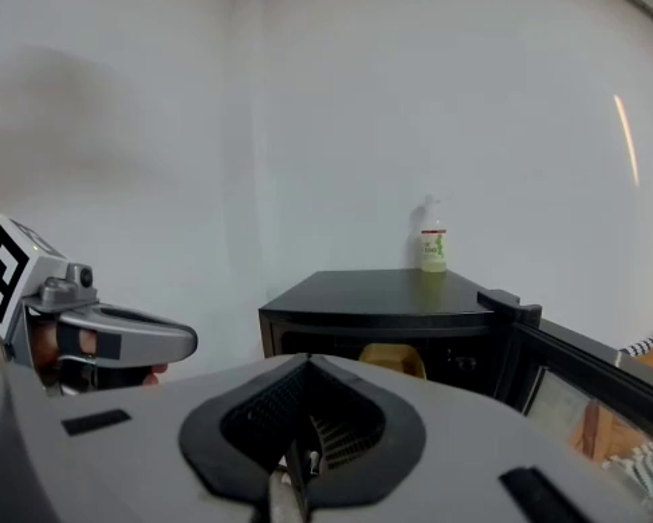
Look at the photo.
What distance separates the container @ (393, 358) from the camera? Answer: ~401 millimeters.
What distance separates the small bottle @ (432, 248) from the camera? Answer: ~478 millimeters.
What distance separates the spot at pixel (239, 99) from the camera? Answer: ~569 millimeters.
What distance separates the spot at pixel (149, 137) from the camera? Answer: ~359 millimeters.
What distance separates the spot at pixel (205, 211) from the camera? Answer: ~561 millimeters.
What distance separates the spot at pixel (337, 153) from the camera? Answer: ~560 millimeters.
